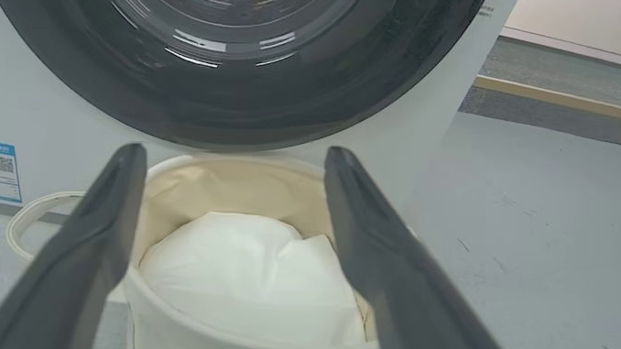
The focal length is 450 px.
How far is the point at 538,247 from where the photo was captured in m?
0.920

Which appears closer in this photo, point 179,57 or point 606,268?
point 179,57

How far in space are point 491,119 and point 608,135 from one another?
1.305 ft

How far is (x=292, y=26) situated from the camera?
0.471 meters

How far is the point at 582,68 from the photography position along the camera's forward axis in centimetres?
141.4

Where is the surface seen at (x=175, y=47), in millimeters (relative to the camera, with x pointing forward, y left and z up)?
(451, 142, 133)

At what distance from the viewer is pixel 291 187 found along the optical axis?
0.592 meters

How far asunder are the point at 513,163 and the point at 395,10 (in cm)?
81.1

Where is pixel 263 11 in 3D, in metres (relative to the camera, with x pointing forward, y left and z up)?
(0.464, 0.050, 0.173)

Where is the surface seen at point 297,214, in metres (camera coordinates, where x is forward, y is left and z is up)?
(0.618, 0.020, -0.053)

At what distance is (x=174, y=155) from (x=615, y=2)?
153.1 cm

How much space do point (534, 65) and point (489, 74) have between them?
6.26 inches

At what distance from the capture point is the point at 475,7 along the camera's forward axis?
425 mm

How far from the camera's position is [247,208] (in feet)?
1.970

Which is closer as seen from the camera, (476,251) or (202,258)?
(202,258)

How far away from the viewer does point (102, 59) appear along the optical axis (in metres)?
0.425

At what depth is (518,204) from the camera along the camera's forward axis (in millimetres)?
1010

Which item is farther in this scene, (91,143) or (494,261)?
(494,261)

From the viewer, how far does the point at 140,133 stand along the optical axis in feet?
1.757

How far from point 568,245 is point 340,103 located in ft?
2.256

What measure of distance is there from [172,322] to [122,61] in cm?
25.3
